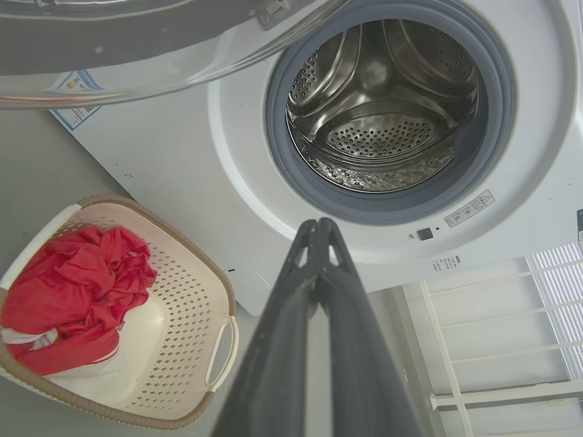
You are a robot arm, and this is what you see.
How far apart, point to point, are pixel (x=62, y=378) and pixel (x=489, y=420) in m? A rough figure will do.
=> 2.13 meters
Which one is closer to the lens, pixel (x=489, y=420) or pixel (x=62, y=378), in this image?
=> Pixel (x=62, y=378)
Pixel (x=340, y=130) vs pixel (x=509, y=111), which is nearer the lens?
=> Pixel (x=509, y=111)
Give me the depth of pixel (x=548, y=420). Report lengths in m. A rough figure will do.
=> 1.44 meters
